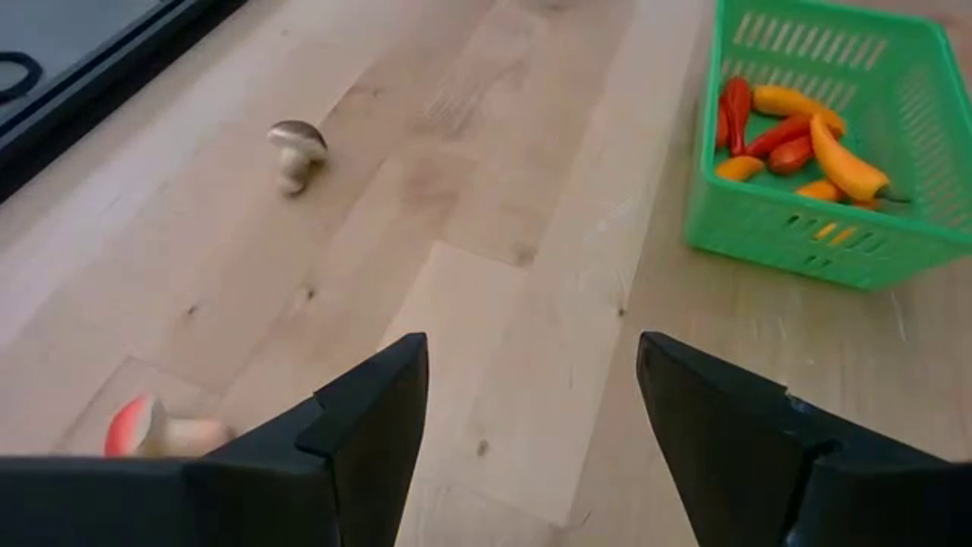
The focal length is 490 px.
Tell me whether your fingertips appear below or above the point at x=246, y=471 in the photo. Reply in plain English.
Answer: The fingertips appear above the point at x=246, y=471 in the photo.
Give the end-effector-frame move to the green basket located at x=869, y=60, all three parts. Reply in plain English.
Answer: I'd say 7.7 in to the right, 3.0 in up and 7.6 in forward.
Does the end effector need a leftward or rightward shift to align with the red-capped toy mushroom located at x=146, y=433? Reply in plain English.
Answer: Left for the red-capped toy mushroom located at x=146, y=433.
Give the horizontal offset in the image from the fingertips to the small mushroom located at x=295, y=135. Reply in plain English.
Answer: From here, 4.1 in to the left.
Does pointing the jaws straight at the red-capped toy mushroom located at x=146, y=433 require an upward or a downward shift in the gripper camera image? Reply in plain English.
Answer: Go down.
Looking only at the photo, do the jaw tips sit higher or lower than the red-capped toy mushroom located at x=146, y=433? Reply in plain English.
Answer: The jaw tips are higher in the photo.
